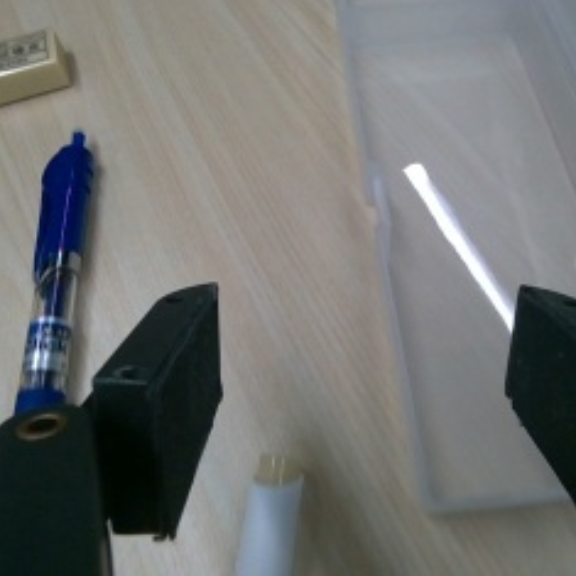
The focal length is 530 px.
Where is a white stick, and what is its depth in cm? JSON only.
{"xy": [270, 523], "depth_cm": 12.0}
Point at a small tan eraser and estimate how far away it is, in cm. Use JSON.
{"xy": [20, 67], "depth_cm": 19.7}
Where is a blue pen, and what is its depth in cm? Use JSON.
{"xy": [55, 288], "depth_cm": 15.5}
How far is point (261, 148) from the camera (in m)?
0.188
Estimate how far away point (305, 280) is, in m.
0.162
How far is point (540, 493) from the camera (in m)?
0.130
